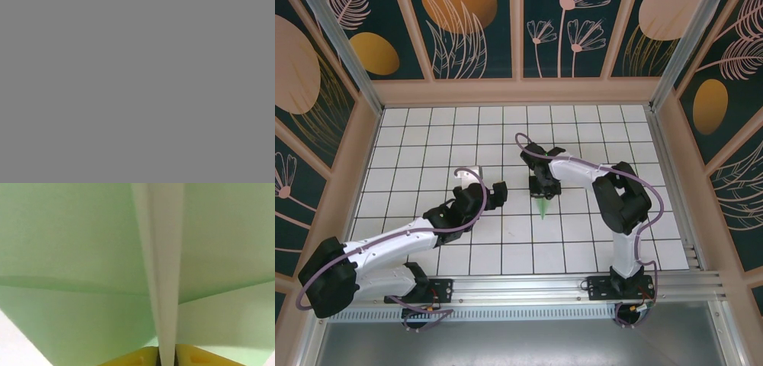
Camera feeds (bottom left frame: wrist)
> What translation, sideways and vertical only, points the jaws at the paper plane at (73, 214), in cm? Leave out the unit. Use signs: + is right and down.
[-2.9, -4.3]
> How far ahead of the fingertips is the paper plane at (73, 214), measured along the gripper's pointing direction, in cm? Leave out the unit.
1.7
